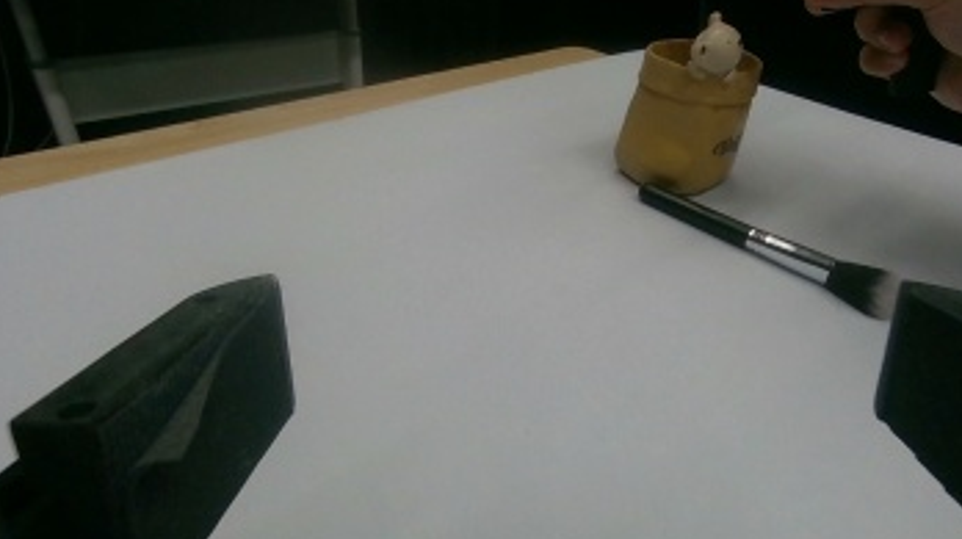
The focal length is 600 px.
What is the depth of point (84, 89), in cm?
138.1
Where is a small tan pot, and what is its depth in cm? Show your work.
Location: (678, 139)
Opposite edges: (633, 99), (742, 132)
Size in the image = √((742 - 633)² + (132 - 99)²) = 114 px
Real size ≈ 6.9 cm
Distance from the camera = focal length · real size / size in the image = 600 · 6.9 / 114 = 36.3 cm
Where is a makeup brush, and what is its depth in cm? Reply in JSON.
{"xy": [861, 286], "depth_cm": 29.3}
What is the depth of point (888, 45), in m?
0.32
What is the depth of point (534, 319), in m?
0.27
